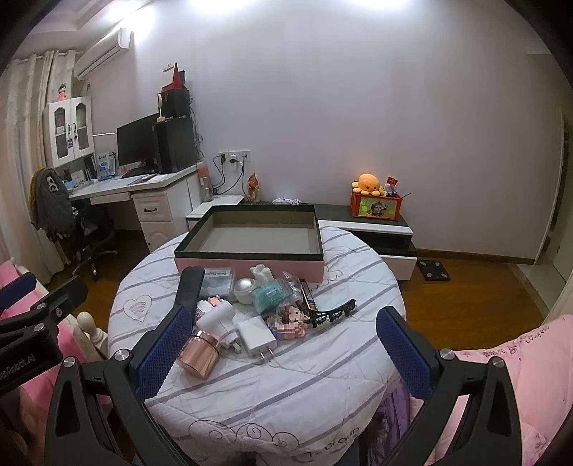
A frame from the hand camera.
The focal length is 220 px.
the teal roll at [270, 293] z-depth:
0.31 m
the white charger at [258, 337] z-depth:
0.28 m
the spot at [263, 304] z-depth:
0.31 m
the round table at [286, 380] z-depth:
0.23 m
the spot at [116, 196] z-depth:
1.19 m
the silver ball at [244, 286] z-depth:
0.35 m
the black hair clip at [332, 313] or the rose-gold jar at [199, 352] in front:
The rose-gold jar
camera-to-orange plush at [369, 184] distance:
1.28 m
